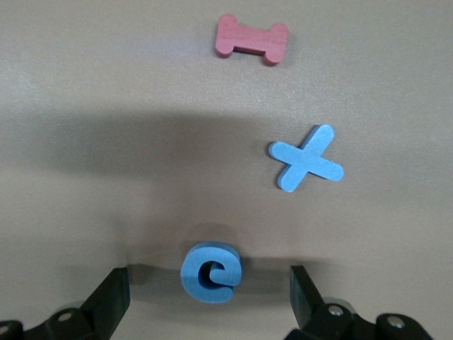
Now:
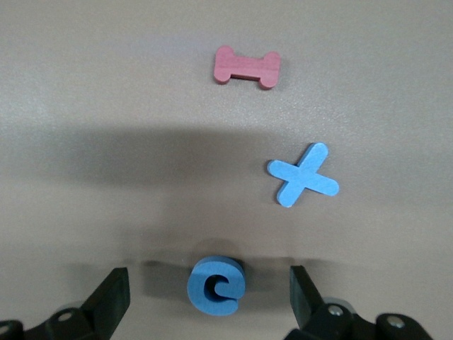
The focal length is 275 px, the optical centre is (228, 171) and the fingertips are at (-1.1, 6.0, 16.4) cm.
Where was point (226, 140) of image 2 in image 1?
[226, 119]
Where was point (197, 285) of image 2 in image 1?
[191, 272]
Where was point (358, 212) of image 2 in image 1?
[361, 200]
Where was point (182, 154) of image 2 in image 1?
[180, 134]
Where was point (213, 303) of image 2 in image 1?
[207, 290]
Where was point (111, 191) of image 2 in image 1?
[105, 179]
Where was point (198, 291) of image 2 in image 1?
[192, 278]
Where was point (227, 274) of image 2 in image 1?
[223, 260]
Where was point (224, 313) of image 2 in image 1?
[219, 301]
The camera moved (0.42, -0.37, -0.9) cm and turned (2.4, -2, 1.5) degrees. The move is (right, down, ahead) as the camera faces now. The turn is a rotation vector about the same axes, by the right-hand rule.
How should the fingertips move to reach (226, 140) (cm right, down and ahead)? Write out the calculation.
Same point in image 1: (226, 119)
Lens distortion: small
Corrected for the turn = (226, 119) rotated by (-2.4, 2, -1.5) degrees = (234, 131)
Disparity in y = 131 - 140 = -9 px, too small to triangulate
Depth ≈ 14.5 cm
Right of the camera = (x - centre x) * depth / focal length = (226 - 228) * 14.5 / 275 = -0.1 cm
Down from the camera = (y - centre y) * depth / focal length = (140 - 171) * 14.5 / 275 = -1.6 cm
Offset = (right, down, depth) - fingertips = (-0.1, -1.6, 14.5) - (-1.1, 6.0, 16.4) = (1.0, -7.6, -1.9) cm
Would closing now pinch that exact spot? no
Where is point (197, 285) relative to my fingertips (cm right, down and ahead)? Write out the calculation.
Same point in image 1: (191, 272)
Lens distortion: small
Corrected for the turn = (191, 272) rotated by (-2.4, 2, -1.5) degrees = (203, 286)
Disparity in x = 203 - 197 = 6 px, too small to triangulate
Depth ≈ 14.6 cm
Right of the camera = (x - centre x) * depth / focal length = (197 - 228) * 14.6 / 275 = -1.6 cm
Down from the camera = (y - centre y) * depth / focal length = (285 - 171) * 14.6 / 275 = 6.1 cm
Offset = (right, down, depth) - fingertips = (-1.6, 6.1, 14.6) - (-1.1, 6.0, 16.4) = (-0.5, 0.1, -1.8) cm
Would closing now pinch that exact spot? yes
